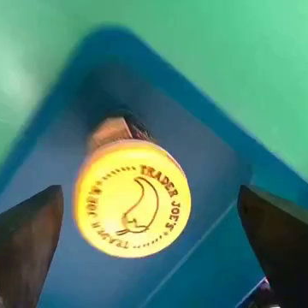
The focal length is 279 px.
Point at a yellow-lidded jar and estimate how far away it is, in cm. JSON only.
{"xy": [133, 198], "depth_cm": 11.5}
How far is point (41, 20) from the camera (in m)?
0.193
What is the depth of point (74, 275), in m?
0.257
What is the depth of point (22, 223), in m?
0.073
